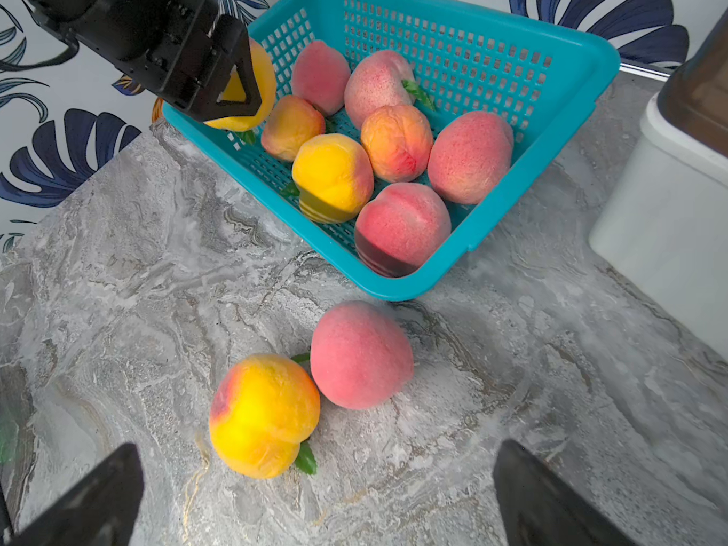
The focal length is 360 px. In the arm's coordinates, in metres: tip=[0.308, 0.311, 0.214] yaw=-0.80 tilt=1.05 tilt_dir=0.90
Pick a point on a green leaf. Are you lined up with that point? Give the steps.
Green leaf: pixel (410, 86)
Going straight down, the gripper lands at: (384, 490)
Offset right in the picture ≈ 0.062 m
Offset up in the picture ≈ 0.344 m
Picture right, in the arm's axes = (cos(yaw), sin(yaw)) = (cos(-0.80), sin(-0.80)) = (0.697, -0.717)
Picture up, in the arm's axes = (-sin(yaw), cos(yaw)) = (0.717, 0.697)
Move = offset right × picture right + offset up × picture up = 0.062 × (0.697, -0.717) + 0.344 × (0.717, 0.697) = (0.290, 0.195) m
Goal = tip + move = (0.308, 0.311) + (0.290, 0.195) = (0.598, 0.506) m
Length of the move = √(0.290² + 0.195²) = 0.349 m
Lined up (within 0.02 m)? 0.349 ≥ 0.02, so no
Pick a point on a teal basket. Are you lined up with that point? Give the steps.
Teal basket: pixel (514, 66)
Going straight down, the gripper lands at: (384, 490)
Offset right in the picture ≈ 0.149 m
Offset up in the picture ≈ 0.304 m
Picture right, in the arm's axes = (cos(yaw), sin(yaw)) = (cos(-0.80), sin(-0.80)) = (0.697, -0.717)
Picture up, in the arm's axes = (-sin(yaw), cos(yaw)) = (0.717, 0.697)
Move = offset right × picture right + offset up × picture up = 0.149 × (0.697, -0.717) + 0.304 × (0.717, 0.697) = (0.322, 0.105) m
Goal = tip + move = (0.308, 0.311) + (0.322, 0.105) = (0.630, 0.416) m
Length of the move = √(0.322² + 0.105²) = 0.339 m
Lined up (within 0.02 m)? 0.339 ≥ 0.02, so no
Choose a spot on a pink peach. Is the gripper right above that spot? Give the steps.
Pink peach: pixel (361, 351)
Going straight down, the gripper lands at: (384, 490)
Offset right in the picture ≈ -0.004 m
Offset up in the picture ≈ 0.073 m
Picture right, in the arm's axes = (cos(yaw), sin(yaw)) = (cos(-0.80), sin(-0.80)) = (0.697, -0.717)
Picture up, in the arm's axes = (-sin(yaw), cos(yaw)) = (0.717, 0.697)
Move = offset right × picture right + offset up × picture up = -0.004 × (0.697, -0.717) + 0.073 × (0.717, 0.697) = (0.050, 0.054) m
Goal = tip + move = (0.308, 0.311) + (0.050, 0.054) = (0.358, 0.365) m
Length of the move = √(0.050² + 0.054²) = 0.074 m
Lined up (within 0.02 m)? 0.074 ≥ 0.02, so no
